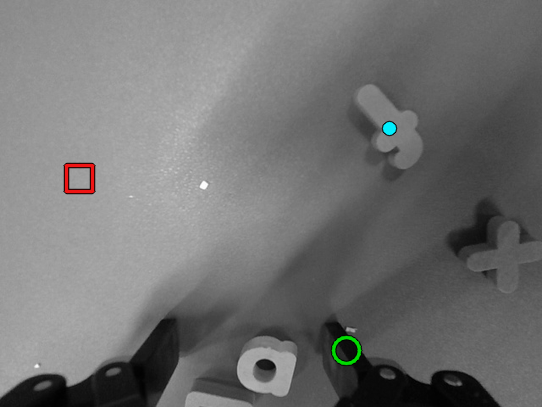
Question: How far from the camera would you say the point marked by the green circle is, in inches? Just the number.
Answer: 4.8

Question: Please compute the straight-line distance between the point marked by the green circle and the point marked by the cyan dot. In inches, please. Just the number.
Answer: 3.3

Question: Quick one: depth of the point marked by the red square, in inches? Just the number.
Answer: 5.3

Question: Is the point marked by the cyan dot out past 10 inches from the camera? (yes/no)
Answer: no

